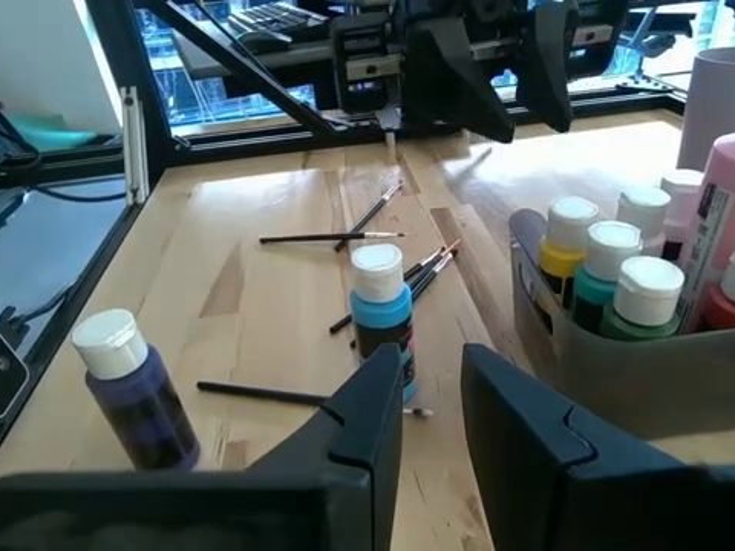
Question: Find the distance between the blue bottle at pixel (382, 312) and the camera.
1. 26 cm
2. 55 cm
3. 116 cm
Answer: 1

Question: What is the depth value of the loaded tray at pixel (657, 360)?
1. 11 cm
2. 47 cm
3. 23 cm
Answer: 3

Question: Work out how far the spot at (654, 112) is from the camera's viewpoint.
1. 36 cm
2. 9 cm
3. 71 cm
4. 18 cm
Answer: 3

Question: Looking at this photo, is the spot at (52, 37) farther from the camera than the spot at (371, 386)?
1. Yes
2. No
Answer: 1

